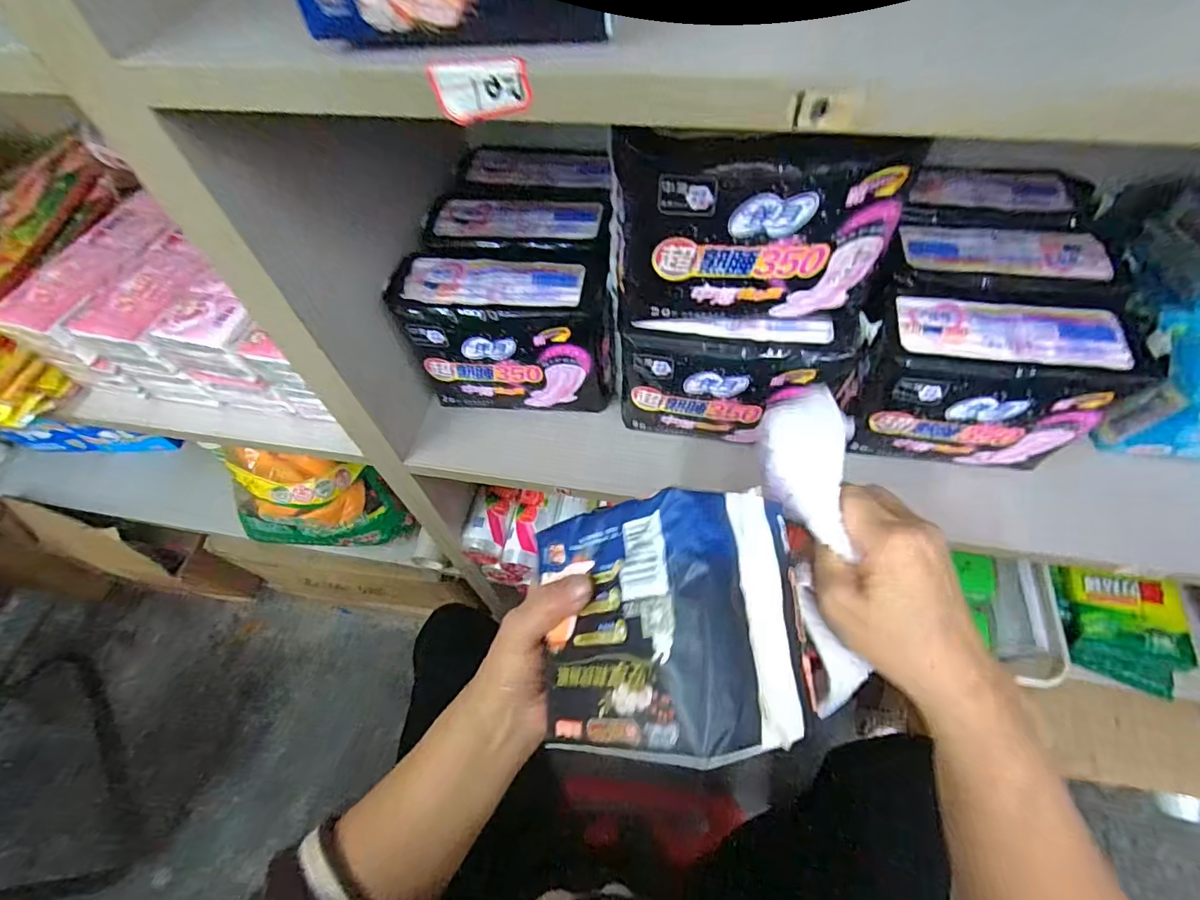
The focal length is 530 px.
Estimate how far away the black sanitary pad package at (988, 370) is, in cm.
40.2
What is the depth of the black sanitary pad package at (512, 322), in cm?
45.3
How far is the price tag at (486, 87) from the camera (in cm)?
19.6
